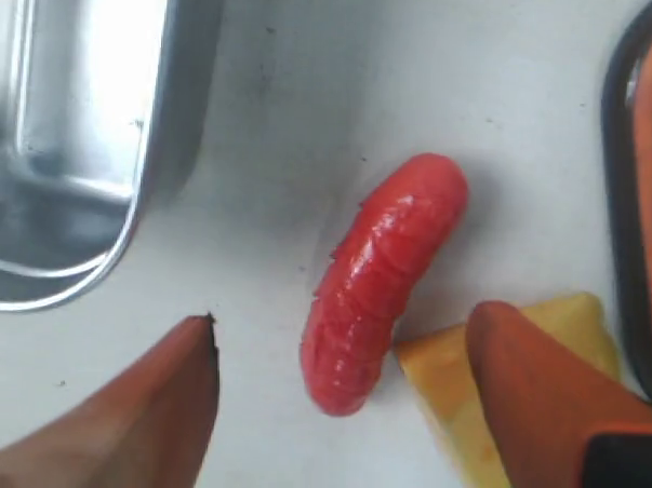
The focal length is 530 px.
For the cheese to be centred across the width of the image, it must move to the left.
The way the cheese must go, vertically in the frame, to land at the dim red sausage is up.
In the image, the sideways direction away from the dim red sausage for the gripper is left.
